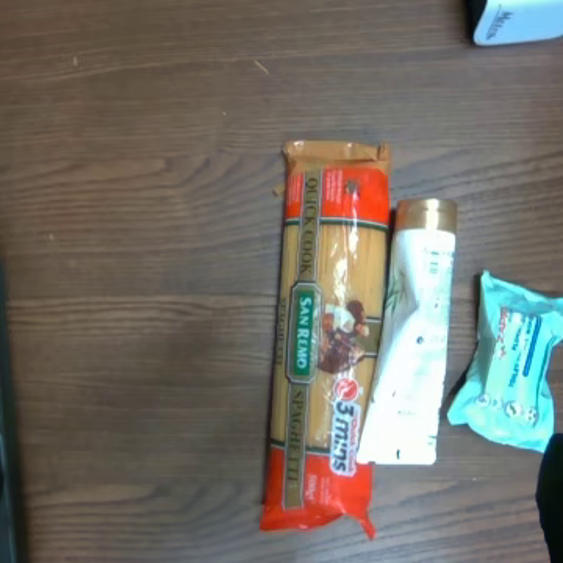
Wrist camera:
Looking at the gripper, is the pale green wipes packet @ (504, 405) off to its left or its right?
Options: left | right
right
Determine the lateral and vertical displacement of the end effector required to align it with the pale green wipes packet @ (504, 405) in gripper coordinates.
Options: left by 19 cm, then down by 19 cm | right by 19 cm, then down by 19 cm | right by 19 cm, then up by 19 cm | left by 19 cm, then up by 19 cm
right by 19 cm, then down by 19 cm
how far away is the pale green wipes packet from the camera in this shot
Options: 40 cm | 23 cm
40 cm
